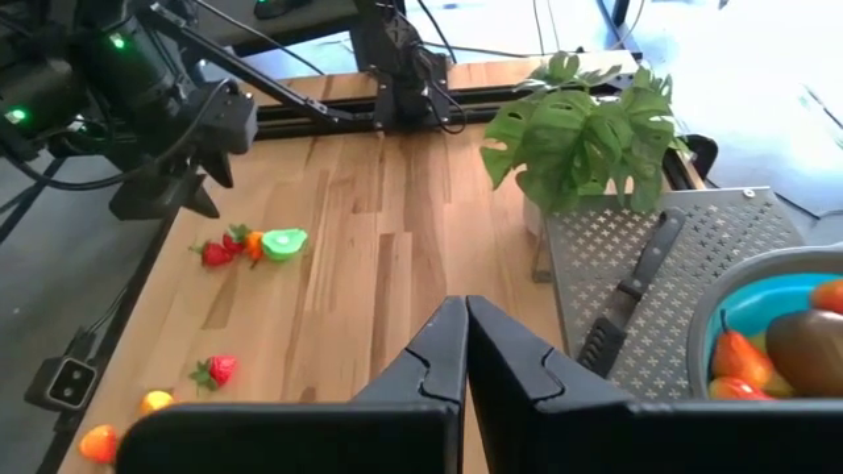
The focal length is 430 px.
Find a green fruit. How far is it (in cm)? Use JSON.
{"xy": [282, 242], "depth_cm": 55.7}
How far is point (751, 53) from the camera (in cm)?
219.3
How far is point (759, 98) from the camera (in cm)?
198.3
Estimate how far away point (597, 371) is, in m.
0.31
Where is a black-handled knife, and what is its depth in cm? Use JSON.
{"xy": [607, 335], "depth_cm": 32.2}
